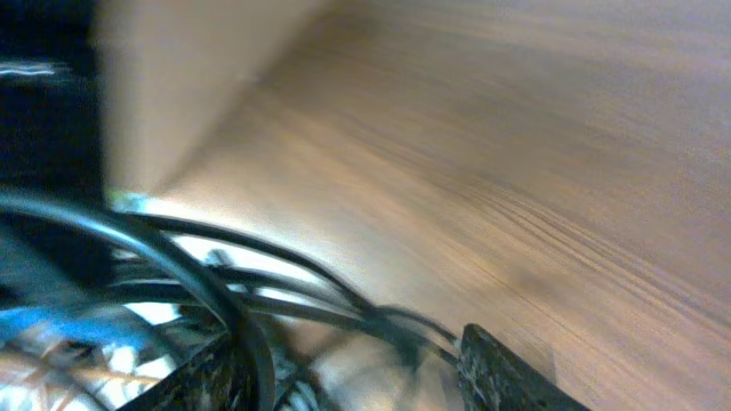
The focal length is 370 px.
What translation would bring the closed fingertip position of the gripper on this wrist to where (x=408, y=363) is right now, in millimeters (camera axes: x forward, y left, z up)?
(355, -56, -158)

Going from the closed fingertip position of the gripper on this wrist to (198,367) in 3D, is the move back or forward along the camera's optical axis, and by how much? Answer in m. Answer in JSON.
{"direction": "back", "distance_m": 0.025}

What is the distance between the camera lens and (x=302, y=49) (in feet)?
3.109

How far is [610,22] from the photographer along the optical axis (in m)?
0.539

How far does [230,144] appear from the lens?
0.895 m

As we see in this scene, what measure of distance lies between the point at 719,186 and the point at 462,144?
0.293 metres

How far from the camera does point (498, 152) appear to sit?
0.526 metres

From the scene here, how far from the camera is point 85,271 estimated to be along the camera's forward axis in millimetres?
92

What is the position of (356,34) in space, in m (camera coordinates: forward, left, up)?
(0.853, 0.012, 0.393)

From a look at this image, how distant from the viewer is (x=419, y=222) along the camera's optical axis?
1.756 feet

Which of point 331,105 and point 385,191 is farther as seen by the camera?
point 331,105

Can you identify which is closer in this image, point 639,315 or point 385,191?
point 639,315

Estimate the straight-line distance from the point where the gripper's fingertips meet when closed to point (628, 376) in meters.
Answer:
0.375

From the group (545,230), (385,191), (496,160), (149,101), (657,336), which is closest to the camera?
(657,336)

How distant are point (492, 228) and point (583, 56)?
0.296 meters

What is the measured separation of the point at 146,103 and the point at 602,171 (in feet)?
2.942

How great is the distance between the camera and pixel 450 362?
426mm

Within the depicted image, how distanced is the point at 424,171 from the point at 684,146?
0.312 metres

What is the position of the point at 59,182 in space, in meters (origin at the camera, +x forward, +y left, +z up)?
(0.104, 0.086, 0.007)

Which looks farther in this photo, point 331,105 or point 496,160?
point 331,105

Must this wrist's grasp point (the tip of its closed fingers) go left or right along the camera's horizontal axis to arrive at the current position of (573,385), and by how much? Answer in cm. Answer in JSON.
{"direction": "right", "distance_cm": 20.8}

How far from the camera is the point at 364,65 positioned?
2.563ft

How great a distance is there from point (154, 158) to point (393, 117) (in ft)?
2.030

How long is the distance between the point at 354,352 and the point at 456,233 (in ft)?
0.682

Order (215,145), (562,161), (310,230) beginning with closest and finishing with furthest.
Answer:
(562,161) < (310,230) < (215,145)

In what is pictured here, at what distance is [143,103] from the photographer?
835 mm

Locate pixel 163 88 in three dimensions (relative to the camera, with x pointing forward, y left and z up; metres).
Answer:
(0.847, 0.456, 0.268)
